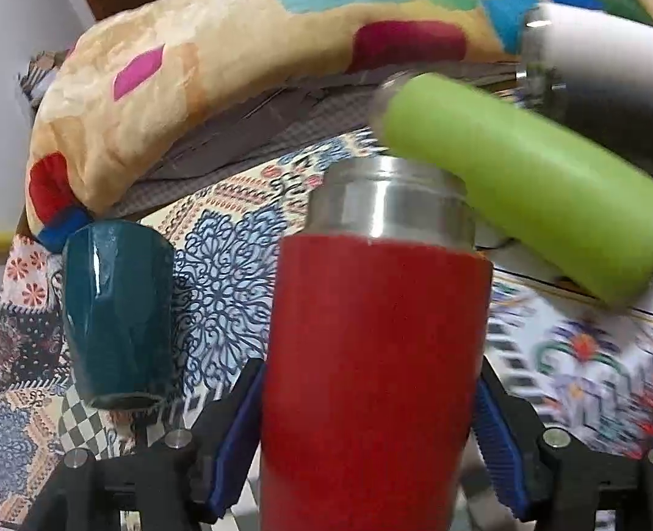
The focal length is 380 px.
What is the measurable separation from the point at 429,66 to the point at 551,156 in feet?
1.235

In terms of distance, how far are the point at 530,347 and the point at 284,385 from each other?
12.7cm

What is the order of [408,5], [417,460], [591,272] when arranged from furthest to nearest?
[408,5] > [591,272] > [417,460]

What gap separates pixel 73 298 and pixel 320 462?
0.157 metres

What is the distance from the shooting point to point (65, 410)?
241mm

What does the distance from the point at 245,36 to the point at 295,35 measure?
0.203 feet

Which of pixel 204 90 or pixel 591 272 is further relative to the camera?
pixel 204 90

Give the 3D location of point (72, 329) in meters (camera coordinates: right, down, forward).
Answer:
(-0.132, 0.032, 0.159)

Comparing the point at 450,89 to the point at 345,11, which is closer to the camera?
the point at 450,89

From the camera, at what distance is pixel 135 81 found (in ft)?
1.373

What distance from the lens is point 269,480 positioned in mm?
92

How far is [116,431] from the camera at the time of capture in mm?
177

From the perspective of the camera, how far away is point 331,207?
98mm

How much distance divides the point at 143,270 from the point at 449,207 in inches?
6.24

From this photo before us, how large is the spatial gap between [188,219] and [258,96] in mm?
263

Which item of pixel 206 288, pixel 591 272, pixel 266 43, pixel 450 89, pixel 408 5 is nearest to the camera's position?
pixel 591 272

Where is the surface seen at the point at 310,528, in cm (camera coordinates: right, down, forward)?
(-0.6, 6.8, 8.0)

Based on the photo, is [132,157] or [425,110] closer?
[425,110]

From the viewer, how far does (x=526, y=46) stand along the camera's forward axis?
21.1 centimetres

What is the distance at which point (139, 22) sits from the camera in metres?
0.511

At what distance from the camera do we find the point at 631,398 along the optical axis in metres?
0.126

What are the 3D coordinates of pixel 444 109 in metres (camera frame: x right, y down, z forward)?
(0.059, -0.081, 0.175)

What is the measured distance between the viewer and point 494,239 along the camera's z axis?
0.193 m
